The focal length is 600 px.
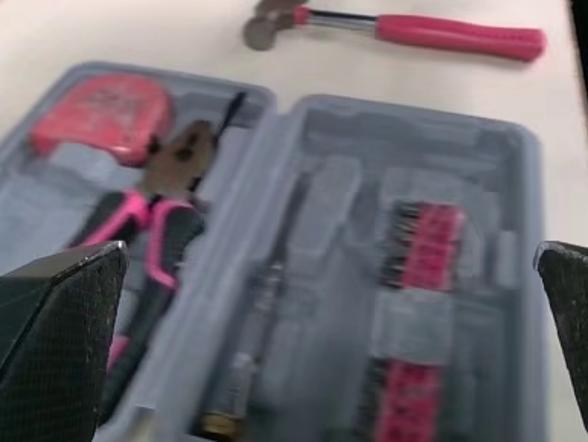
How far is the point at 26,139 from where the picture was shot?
0.29m

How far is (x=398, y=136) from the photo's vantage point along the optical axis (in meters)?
0.30

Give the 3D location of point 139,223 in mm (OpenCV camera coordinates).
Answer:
(-66, 1, 258)

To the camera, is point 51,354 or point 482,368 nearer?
point 51,354

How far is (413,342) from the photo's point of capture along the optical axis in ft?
0.70

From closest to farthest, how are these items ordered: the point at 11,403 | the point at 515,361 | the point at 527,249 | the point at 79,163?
the point at 11,403
the point at 515,361
the point at 527,249
the point at 79,163

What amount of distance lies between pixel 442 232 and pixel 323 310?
5.9 centimetres

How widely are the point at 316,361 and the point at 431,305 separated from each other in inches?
1.86

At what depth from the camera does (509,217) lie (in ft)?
0.87

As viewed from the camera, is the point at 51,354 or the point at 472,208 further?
the point at 472,208

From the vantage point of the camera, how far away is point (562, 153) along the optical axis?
30.7 centimetres

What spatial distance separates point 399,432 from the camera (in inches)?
7.59

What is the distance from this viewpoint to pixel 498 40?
36.6 centimetres

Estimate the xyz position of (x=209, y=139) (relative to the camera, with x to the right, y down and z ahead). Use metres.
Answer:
(-0.040, -0.039, 0.289)

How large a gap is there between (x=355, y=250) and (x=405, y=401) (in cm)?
7.1

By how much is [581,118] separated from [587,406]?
0.910 ft

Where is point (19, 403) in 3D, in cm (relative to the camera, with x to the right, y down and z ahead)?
(-2.9, 1.9, 6.3)

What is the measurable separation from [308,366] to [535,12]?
313mm

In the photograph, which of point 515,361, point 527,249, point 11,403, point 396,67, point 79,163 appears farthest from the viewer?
point 396,67

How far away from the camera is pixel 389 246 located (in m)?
0.25

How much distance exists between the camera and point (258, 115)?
0.31 metres

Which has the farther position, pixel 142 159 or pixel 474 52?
pixel 474 52

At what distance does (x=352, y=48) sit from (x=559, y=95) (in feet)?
0.40
